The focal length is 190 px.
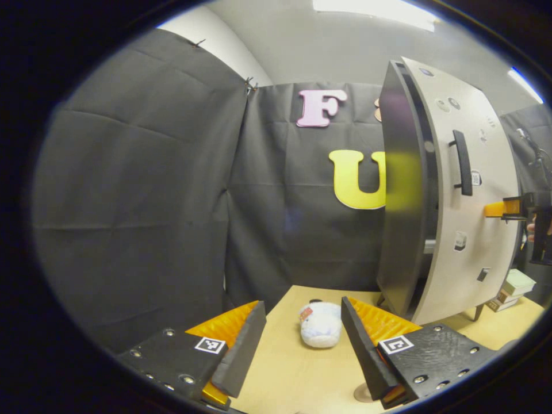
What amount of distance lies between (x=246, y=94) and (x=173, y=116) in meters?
0.686

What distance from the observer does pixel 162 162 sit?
619 millimetres

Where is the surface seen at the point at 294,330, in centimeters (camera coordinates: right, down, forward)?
(4.2, 46.7, 48.2)

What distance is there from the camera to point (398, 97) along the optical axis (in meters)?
0.370

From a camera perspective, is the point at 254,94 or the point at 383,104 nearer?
the point at 383,104

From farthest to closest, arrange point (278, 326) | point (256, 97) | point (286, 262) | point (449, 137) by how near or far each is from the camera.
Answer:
point (256, 97) > point (286, 262) > point (278, 326) > point (449, 137)

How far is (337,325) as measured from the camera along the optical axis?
0.386m

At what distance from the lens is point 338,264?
0.804 metres

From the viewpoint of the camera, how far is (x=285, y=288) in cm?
92.2

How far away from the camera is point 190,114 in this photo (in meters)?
0.705

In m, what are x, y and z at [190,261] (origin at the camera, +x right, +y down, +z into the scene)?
(-0.398, 0.273, 0.738)

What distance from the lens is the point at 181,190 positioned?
720mm

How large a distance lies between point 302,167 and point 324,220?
32.4 cm

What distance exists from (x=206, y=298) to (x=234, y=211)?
21.31 inches

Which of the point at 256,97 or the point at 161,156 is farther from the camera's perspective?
the point at 256,97

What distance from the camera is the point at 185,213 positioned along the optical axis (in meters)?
0.738

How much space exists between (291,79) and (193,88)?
2456 millimetres
